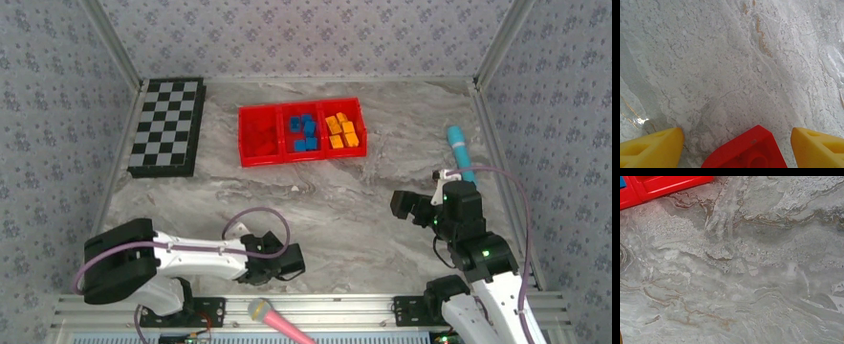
**Question:** Compute the depth of point 738,195 in camera coordinates.
**Answer:** approx. 32.6 centimetres

**Question:** What's the spatial distance between point 698,297 and point 661,220?
**Answer:** approx. 14.4 centimetres

**Question:** What's the z-distance of point 740,178 from the camera?
**Answer:** approx. 33.4 centimetres

**Question:** Depth reading at point 661,220?
**Answer:** approx. 35.9 centimetres

**Question:** Which would the camera see as farther away: point 707,184 or point 698,297?
**Answer:** point 707,184

**Question:** Depth of point 627,333 from the viewer?
**Answer:** approx. 31.4 centimetres

